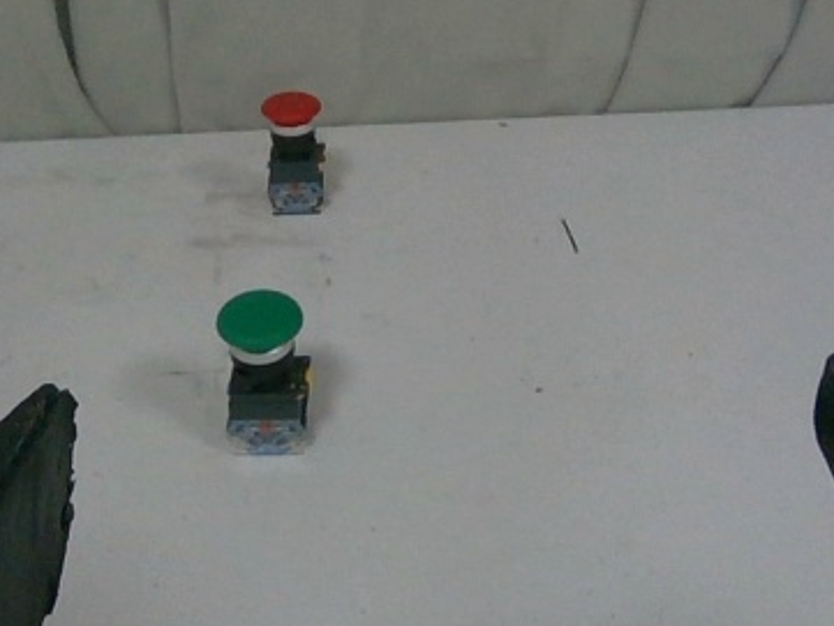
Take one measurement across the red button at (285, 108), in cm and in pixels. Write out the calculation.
Real span ≈ 3.6 cm
Edge pixels: (262, 108), (319, 108)
Apparent span = 319 - 262 = 57 px
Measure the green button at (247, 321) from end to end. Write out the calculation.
Real span ≈ 3.6 cm
Edge pixels: (218, 321), (301, 321)
Apparent span = 301 - 218 = 83 px
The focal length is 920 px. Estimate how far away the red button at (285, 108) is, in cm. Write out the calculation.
Distance = focal length × real span / apparent span = 920 × 3.6 / 57 = 58.1 cm
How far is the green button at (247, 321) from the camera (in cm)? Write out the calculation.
Distance = focal length × real span / apparent span = 920 × 3.6 / 83 = 39.9 cm
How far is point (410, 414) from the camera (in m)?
0.453
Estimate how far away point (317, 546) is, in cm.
38.9
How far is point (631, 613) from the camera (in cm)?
36.0
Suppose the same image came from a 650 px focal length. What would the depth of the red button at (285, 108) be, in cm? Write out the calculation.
Distance = focal length × real span / apparent span = 650 × 3.6 / 57 = 41.1 cm
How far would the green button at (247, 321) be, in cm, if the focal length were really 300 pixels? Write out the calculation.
Distance = focal length × real span / apparent span = 300 × 3.6 / 83 = 13.0 cm
